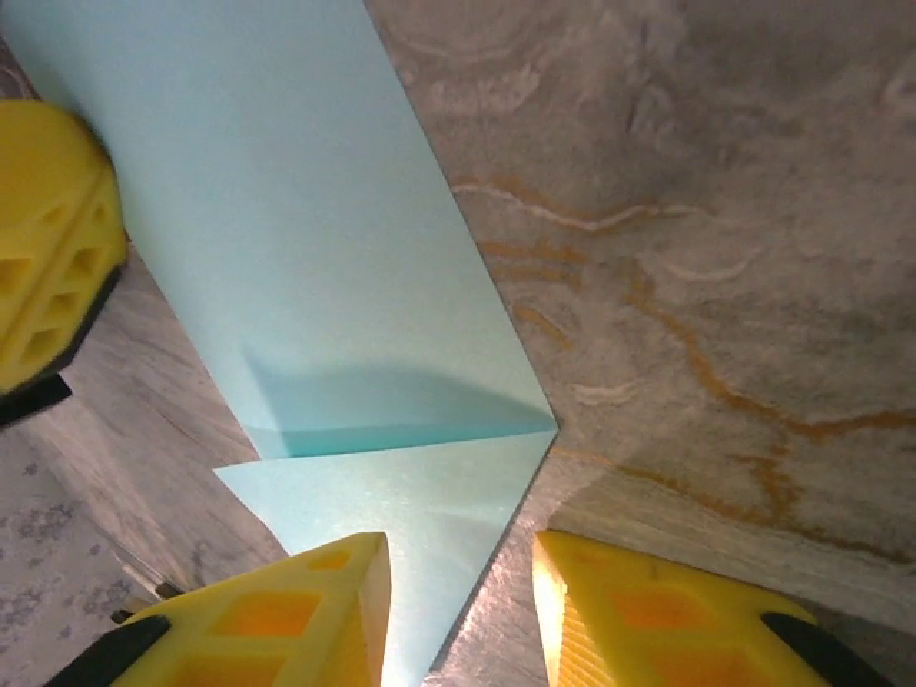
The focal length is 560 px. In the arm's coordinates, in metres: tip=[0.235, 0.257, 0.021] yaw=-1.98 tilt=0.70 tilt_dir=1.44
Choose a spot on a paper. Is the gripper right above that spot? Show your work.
Paper: at (296, 229)
Where the gripper would land: (495, 522)
Gap right in the picture ≈ -0.038 m
Gap up in the picture ≈ 0.047 m
Picture right, in the arm's axes = (cos(yaw), sin(yaw)) = (cos(-1.98), sin(-1.98)) = (-0.398, -0.917)
Picture up, in the arm's axes = (-sin(yaw), cos(yaw)) = (0.917, -0.398)
Move = gap right × picture right + gap up × picture up = -0.038 × (-0.398, -0.917) + 0.047 × (0.917, -0.398) = (0.058, 0.016) m
New position = tip + move = (0.235, 0.257) + (0.058, 0.016) = (0.293, 0.273) m
Distance to move = √(0.058² + 0.016²) = 0.060 m
Lined up (within 0.02 m)? 0.060 ≥ 0.02, so no
